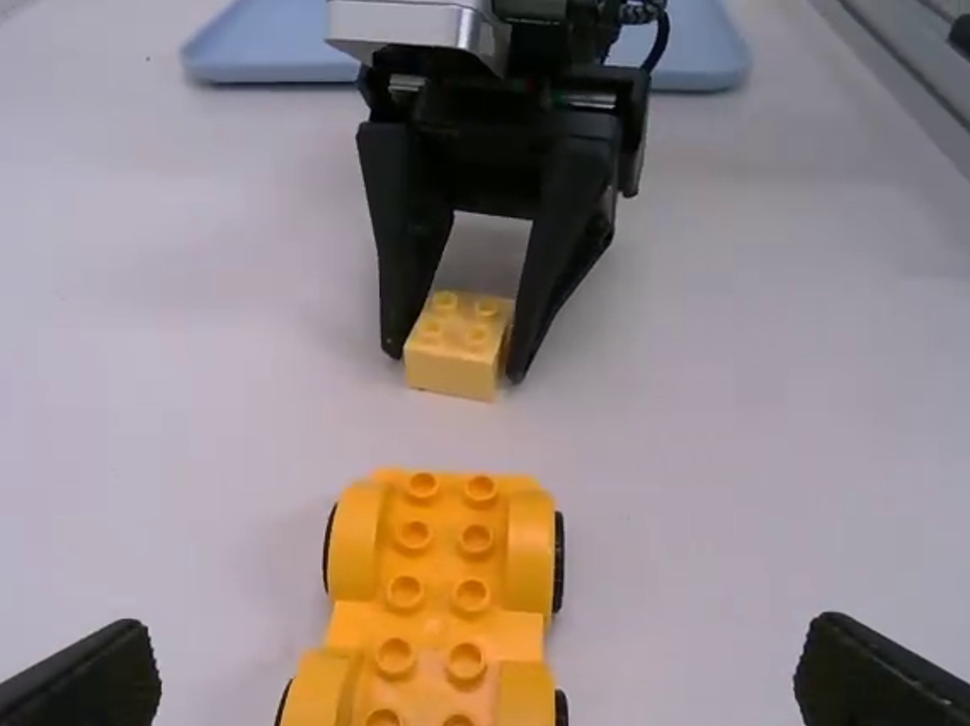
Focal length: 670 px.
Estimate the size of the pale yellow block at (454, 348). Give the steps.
Real size ≈ 3.8 cm
Edge pixels: (447, 392), (464, 293)
Size in the image = sqrt((464 - 447)^2 + (392 - 293)^2) = 100 px
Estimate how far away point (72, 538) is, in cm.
20.1
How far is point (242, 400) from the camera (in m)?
0.24
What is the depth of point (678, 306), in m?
0.28
